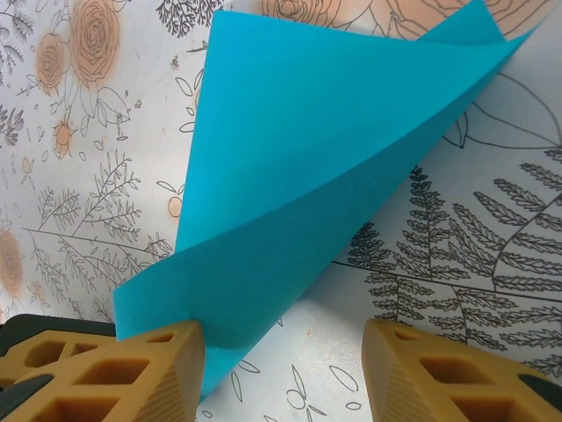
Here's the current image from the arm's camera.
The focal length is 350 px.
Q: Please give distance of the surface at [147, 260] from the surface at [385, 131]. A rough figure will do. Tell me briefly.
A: About 4 inches apart.
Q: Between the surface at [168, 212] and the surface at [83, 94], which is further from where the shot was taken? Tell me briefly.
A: The surface at [83, 94] is further.
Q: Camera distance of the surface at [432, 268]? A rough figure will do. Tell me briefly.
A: Approximately 3 inches.
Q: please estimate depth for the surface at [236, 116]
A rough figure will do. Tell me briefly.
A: Approximately 4 inches.
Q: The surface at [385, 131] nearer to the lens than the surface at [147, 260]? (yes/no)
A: Yes
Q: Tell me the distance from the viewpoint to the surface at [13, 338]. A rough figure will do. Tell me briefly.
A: Estimated at 5 inches.
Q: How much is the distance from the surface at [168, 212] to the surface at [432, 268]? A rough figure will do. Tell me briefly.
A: They're about 4 inches apart.
